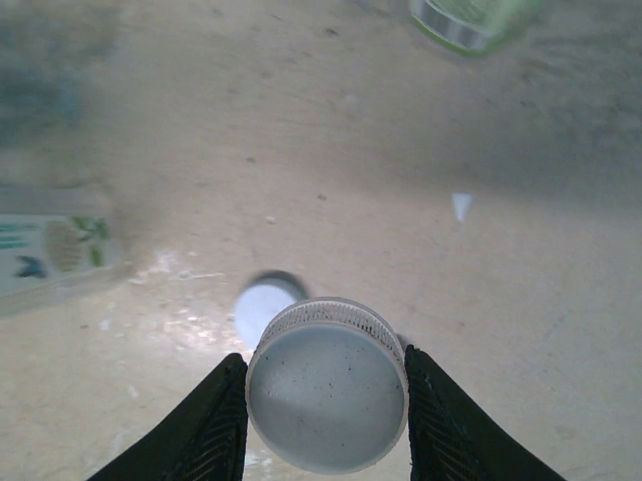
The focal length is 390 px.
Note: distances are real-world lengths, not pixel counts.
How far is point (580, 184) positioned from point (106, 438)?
305 millimetres

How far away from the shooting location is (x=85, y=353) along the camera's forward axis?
0.789 ft

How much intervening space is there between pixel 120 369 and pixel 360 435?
201 mm

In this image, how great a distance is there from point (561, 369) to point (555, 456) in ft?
0.155

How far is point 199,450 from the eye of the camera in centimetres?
6.1

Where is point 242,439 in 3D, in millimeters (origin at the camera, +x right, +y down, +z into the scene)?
(-17, 44, 86)

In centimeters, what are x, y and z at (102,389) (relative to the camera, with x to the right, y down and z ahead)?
(-13.5, 9.4, 24.1)

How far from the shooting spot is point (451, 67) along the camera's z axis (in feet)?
0.616

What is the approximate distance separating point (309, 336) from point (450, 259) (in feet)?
0.429

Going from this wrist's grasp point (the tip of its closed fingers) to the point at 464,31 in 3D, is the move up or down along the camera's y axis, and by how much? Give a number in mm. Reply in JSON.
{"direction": "up", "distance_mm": 107}

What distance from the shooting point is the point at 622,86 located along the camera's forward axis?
177 millimetres

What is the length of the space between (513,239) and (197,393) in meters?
0.170

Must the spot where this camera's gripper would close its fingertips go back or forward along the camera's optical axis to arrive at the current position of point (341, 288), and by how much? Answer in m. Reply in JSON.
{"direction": "forward", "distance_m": 0.113}

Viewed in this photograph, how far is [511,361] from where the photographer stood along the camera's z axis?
0.198 meters

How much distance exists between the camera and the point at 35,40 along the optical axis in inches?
8.76

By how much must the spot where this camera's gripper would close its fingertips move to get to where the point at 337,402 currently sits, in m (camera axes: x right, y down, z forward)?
(0.002, 0.004, -0.008)

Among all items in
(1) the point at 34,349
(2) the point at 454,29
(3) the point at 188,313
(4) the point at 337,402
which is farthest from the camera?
(1) the point at 34,349

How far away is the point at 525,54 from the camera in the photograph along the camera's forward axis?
0.182m

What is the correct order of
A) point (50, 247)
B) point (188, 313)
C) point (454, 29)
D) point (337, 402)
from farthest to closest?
point (188, 313) > point (50, 247) > point (454, 29) > point (337, 402)

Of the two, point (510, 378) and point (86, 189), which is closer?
point (510, 378)

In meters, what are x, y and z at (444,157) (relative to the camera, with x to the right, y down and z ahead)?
(0.061, -0.040, 0.193)

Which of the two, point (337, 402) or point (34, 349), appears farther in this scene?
point (34, 349)

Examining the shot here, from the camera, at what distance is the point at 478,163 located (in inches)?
7.51

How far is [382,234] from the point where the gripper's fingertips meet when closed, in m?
0.116

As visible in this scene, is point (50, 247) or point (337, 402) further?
point (50, 247)

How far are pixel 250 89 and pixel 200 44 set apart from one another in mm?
37

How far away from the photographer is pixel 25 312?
0.801 feet
